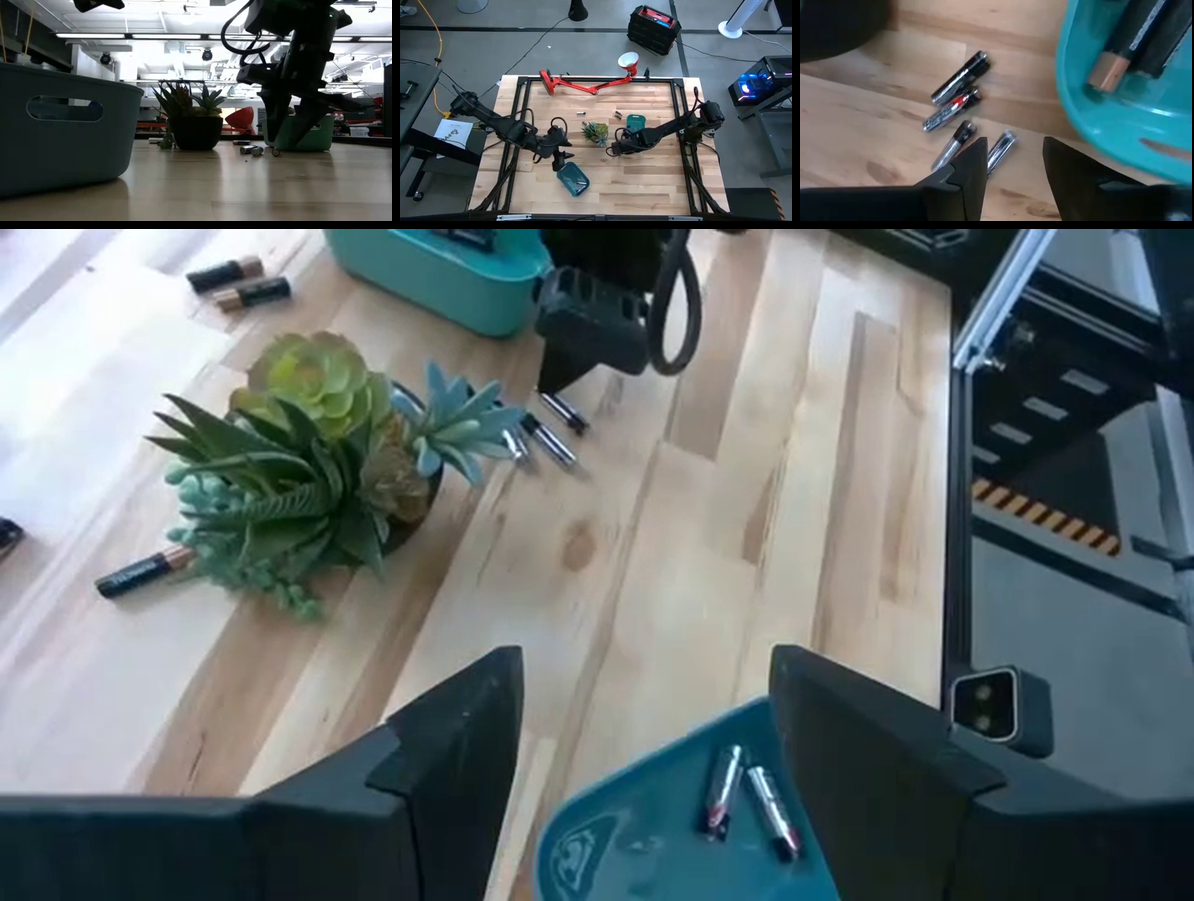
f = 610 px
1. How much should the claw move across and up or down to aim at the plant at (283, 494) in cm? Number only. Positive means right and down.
[-13.5, -0.2]
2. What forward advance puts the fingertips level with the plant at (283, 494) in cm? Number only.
13.6
